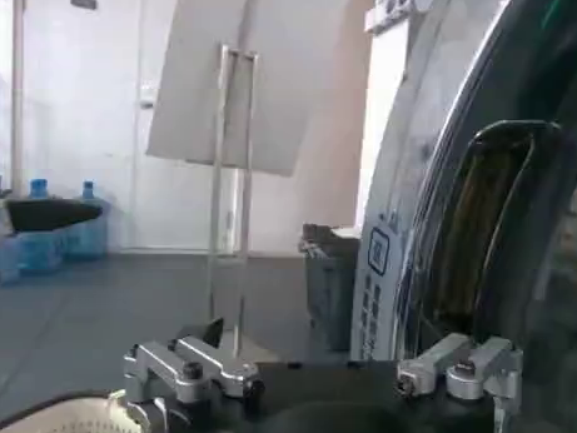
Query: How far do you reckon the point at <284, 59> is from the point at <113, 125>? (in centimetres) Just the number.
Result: 213.6
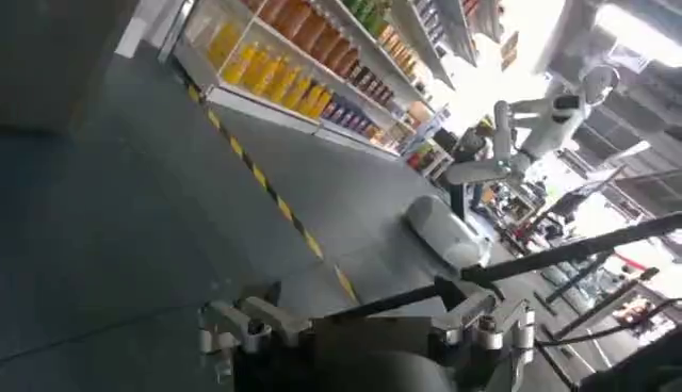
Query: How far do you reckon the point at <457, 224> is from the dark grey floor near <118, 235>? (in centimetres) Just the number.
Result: 212.1
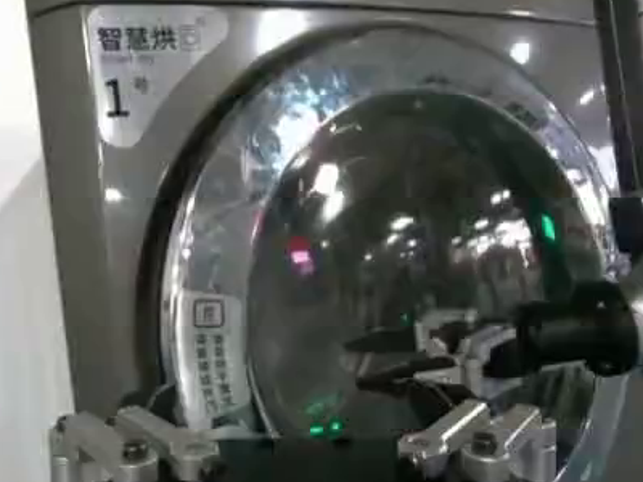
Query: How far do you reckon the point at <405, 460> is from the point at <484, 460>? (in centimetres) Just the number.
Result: 1.9
